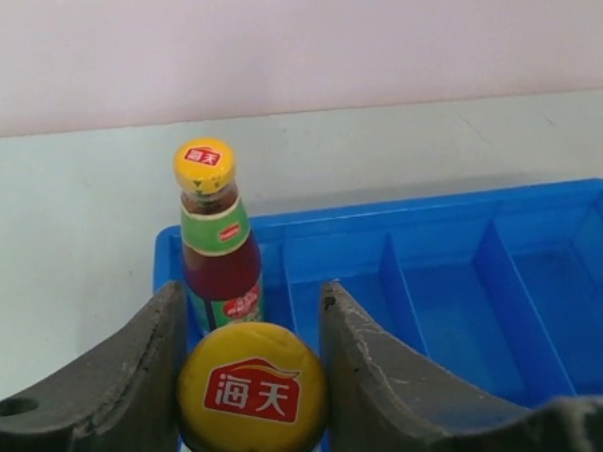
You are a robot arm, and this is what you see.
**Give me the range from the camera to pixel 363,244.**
0.452 m.

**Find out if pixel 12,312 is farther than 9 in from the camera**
Yes.

